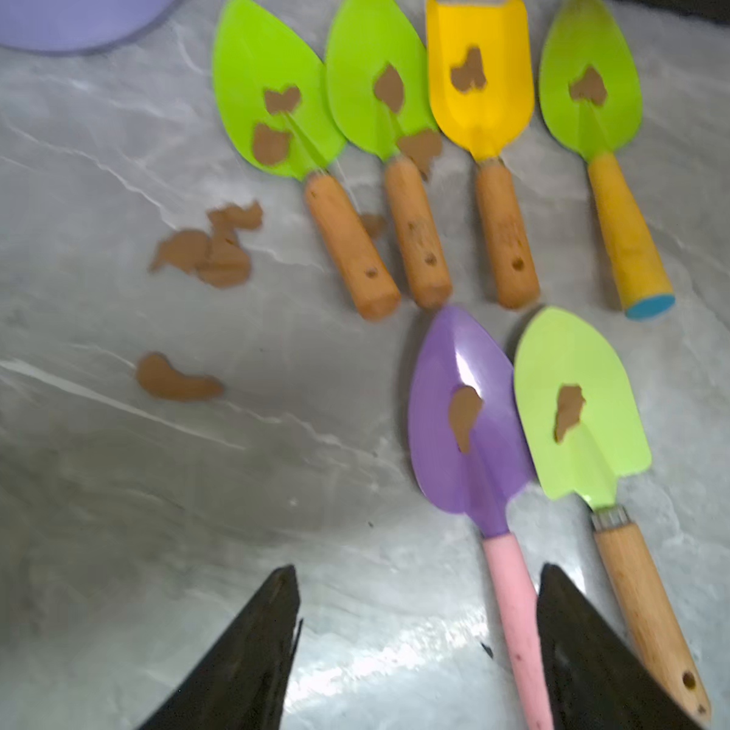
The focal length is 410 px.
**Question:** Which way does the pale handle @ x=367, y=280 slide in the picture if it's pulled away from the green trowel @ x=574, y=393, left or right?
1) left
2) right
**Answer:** 1

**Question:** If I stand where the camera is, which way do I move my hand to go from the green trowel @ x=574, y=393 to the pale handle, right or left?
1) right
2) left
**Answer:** 2

